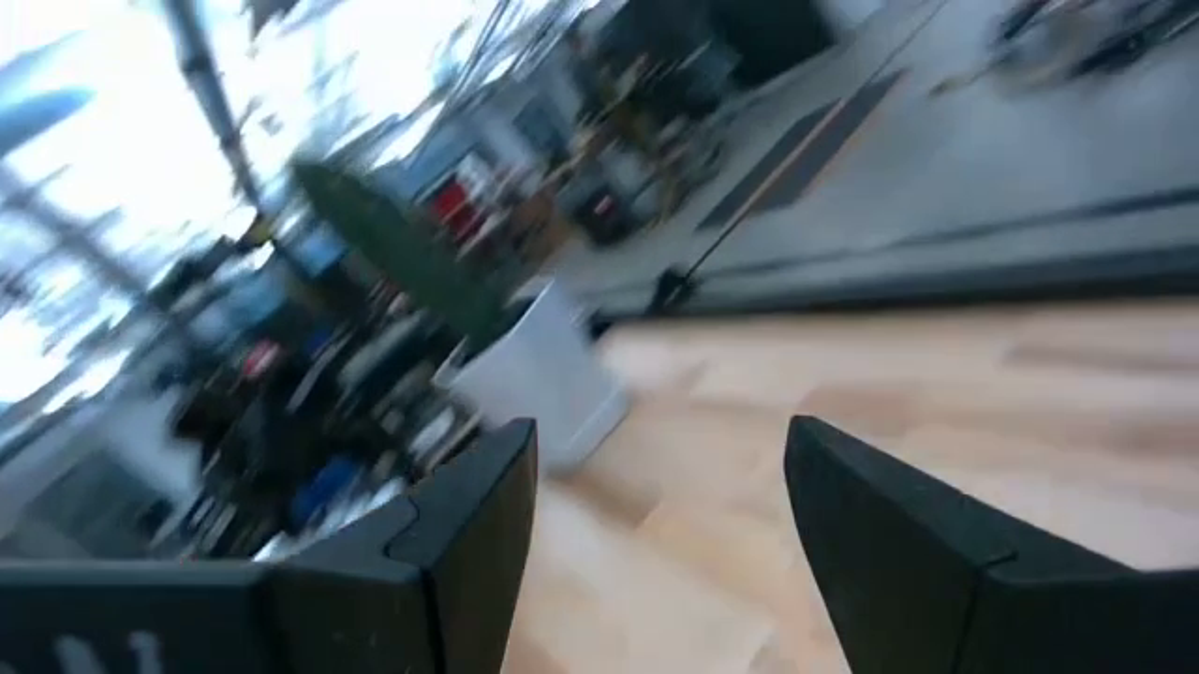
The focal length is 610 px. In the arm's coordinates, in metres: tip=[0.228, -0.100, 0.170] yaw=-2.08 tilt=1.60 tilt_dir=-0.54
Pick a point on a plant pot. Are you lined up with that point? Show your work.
Plant pot: at (538, 377)
Spot straight below the gripper: below the picture
Gap right in the picture ≈ -0.146 m
Gap up in the picture ≈ 0.399 m
Picture right, in the arm's axes = (cos(yaw), sin(yaw)) = (cos(-2.08), sin(-2.08)) = (-0.487, -0.873)
Picture up, in the arm's axes = (-sin(yaw), cos(yaw)) = (0.873, -0.487)
Move = gap right * picture right + gap up * picture up = -0.146 * (-0.487, -0.873) + 0.399 * (0.873, -0.487) = (0.419, -0.067) m
New position = tip + move = (0.228, -0.100) + (0.419, -0.067) = (0.647, -0.167) m
Distance to move = sqrt(0.419^2 + (-0.067)^2) = 0.424 m
Lined up (within 0.02 m)? 0.424 >= 0.02, so no
